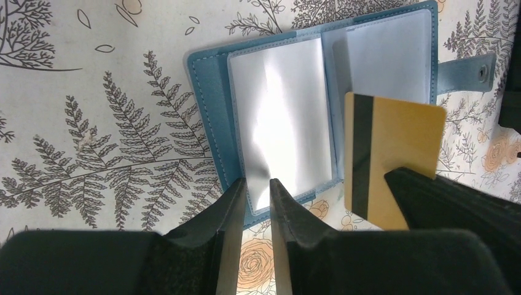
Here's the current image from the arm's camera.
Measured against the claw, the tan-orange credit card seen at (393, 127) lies right.
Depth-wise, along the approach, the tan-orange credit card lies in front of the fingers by fourteen millimetres.
